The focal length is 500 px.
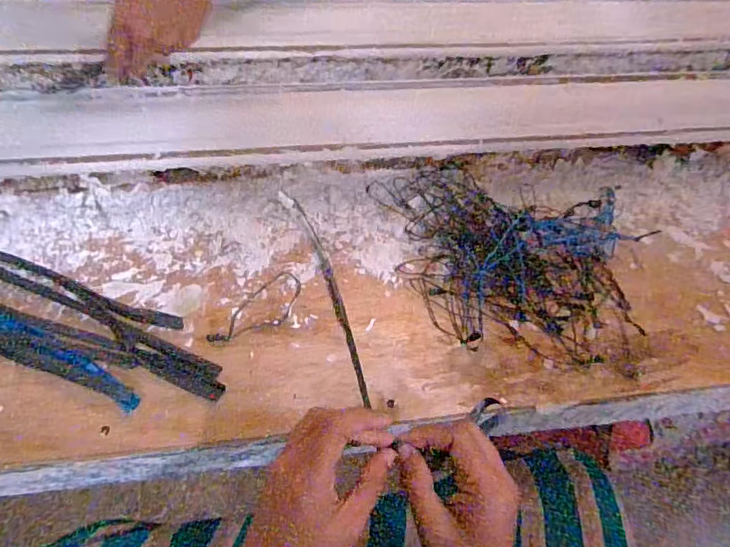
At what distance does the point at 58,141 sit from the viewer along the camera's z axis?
1.777 feet

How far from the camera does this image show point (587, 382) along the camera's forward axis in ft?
1.554

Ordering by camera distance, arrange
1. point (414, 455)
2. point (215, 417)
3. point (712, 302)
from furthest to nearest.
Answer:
point (712, 302) > point (215, 417) > point (414, 455)

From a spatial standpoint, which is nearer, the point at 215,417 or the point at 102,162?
the point at 215,417

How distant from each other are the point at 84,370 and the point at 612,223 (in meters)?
0.568

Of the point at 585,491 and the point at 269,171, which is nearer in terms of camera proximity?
the point at 585,491

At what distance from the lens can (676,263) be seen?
57.8 centimetres

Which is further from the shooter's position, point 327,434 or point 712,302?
point 712,302

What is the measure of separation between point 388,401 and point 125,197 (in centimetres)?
34.6

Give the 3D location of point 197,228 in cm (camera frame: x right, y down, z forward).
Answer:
(-17.5, -4.7, 50.7)

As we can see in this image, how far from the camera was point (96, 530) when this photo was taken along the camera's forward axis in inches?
15.24

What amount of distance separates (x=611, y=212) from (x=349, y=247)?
310 millimetres

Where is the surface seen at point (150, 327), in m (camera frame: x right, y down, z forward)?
(-0.193, 0.049, 0.433)

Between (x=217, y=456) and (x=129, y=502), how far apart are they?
0.080 m

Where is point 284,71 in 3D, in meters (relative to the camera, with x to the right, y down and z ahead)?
(-0.106, -0.264, 0.643)

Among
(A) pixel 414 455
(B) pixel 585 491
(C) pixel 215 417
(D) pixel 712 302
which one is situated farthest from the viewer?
(D) pixel 712 302

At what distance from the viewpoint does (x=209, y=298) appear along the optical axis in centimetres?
46.1

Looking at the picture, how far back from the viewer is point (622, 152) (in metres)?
0.649

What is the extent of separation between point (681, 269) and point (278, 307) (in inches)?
17.33

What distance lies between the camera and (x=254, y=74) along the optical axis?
635mm

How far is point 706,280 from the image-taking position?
56.7 centimetres

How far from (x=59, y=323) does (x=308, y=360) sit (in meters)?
0.225

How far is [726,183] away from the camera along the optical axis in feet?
2.175
